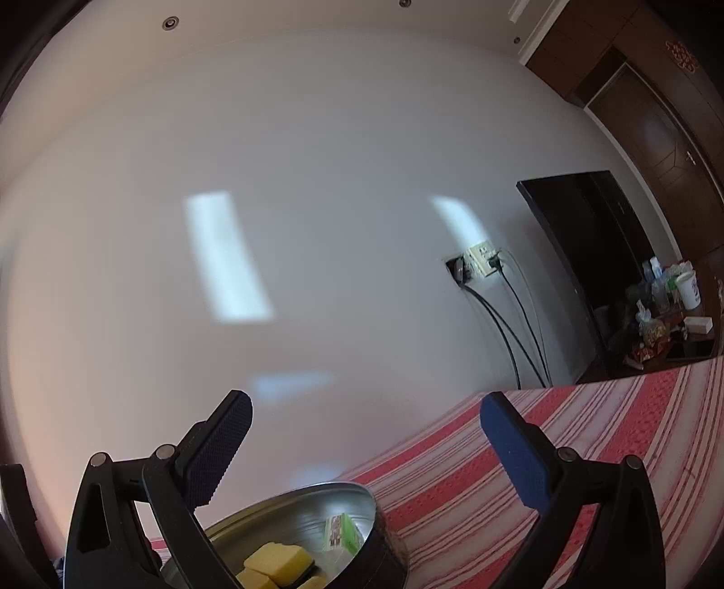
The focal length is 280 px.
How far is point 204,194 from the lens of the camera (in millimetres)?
541

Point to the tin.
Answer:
(384, 543)

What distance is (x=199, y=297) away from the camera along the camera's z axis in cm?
49.4

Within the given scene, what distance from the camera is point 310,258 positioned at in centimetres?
56.4

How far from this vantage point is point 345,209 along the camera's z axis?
60.8cm

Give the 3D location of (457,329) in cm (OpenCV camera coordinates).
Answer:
(20.8, 3.9, 60.1)

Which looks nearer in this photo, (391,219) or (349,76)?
(391,219)

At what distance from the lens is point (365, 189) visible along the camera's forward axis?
0.633m

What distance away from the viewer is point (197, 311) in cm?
48.7

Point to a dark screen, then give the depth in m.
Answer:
(588, 235), 0.542 m

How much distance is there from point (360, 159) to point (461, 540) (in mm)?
773

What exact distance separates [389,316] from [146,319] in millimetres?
520

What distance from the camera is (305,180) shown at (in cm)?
60.5

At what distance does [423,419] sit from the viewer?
0.538 meters

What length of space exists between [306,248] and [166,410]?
0.447 metres

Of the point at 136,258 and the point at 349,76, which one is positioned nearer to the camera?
the point at 136,258

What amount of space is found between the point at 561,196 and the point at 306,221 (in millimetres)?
642

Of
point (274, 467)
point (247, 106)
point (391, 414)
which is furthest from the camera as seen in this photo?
point (247, 106)

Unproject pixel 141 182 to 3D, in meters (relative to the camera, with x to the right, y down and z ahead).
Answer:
(-0.594, -0.343, 0.505)
